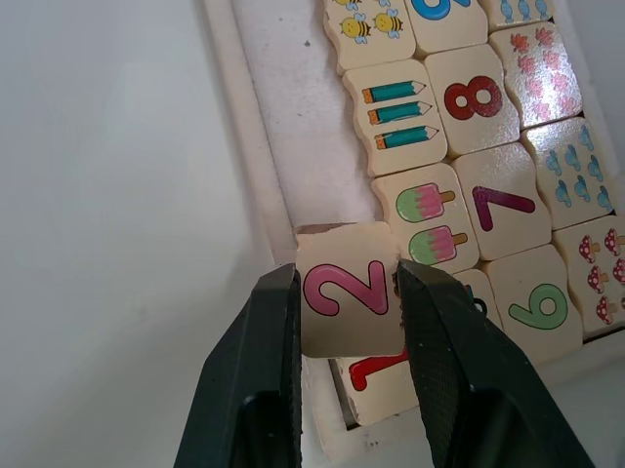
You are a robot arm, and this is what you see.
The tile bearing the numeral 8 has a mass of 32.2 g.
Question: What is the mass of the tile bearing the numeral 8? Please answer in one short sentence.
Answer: The tile bearing the numeral 8 has a mass of 32.2 g.

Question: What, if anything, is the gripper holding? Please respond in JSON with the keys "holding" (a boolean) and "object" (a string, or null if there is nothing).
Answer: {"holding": true, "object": "tile with a pink numeral on it"}

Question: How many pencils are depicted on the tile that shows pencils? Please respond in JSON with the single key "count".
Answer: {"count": 3}

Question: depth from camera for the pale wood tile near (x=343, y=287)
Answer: ~9.6 cm.

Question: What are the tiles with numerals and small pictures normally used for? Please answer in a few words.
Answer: Learning numbers and counting

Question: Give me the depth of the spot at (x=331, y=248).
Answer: ~9.8 cm.

